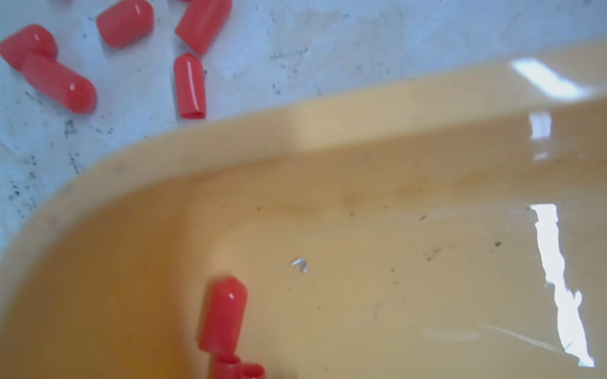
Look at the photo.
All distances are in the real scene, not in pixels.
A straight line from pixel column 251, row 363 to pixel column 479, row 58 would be 11 centimetres long.
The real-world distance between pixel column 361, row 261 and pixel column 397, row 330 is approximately 2 centimetres.
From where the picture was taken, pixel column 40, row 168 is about 10 centimetres away.
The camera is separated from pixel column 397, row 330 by 9 centimetres.
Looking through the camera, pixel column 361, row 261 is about 9 centimetres away.
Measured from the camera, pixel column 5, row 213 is 10 centimetres away.
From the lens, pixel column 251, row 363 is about 9 centimetres away.
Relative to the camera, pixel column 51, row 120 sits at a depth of 10 centimetres.
